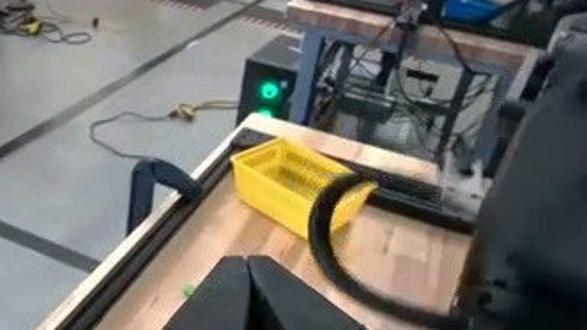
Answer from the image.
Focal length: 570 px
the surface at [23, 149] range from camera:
242 cm
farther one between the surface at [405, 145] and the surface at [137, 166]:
The surface at [405, 145]
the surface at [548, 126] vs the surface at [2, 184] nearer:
The surface at [548, 126]
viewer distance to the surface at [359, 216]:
77 cm
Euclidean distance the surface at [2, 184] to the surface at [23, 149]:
31 cm
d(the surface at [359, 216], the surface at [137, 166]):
29 cm
